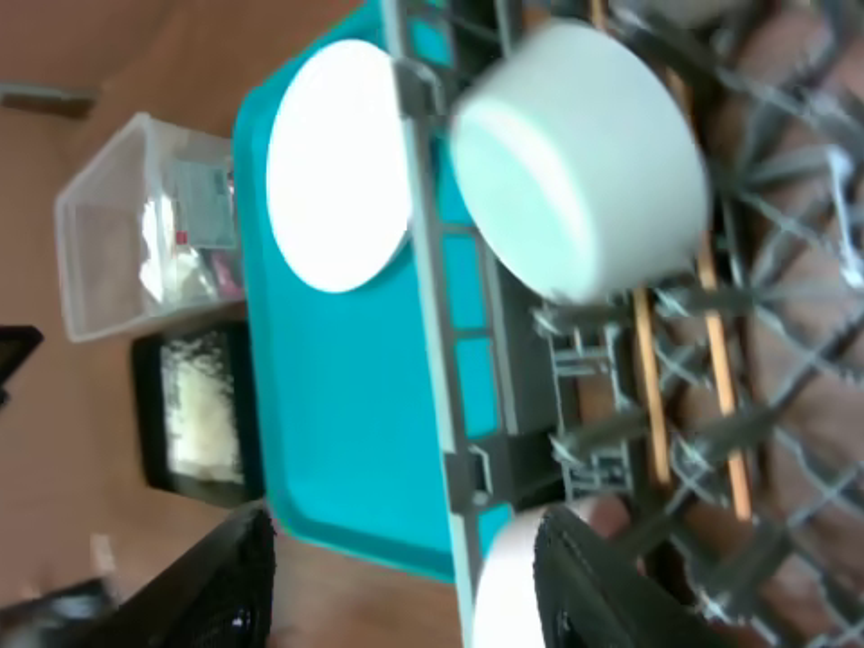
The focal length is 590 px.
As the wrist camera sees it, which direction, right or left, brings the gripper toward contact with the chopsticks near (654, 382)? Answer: right
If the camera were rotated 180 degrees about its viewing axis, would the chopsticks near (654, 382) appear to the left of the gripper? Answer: yes
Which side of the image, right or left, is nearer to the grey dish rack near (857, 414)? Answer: right
